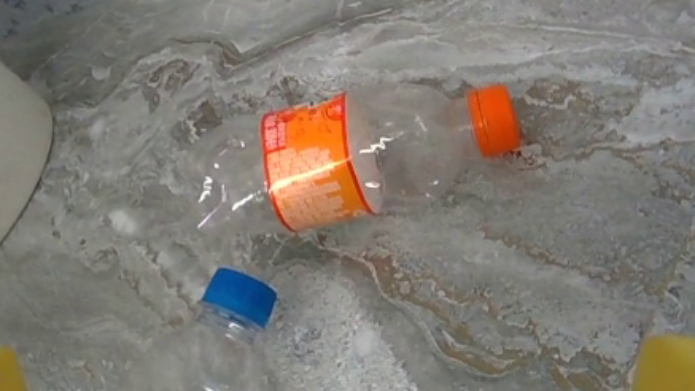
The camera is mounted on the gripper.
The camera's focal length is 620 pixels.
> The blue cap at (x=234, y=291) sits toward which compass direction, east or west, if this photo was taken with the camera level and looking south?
east
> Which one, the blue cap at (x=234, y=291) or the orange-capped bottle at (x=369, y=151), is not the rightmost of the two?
the blue cap
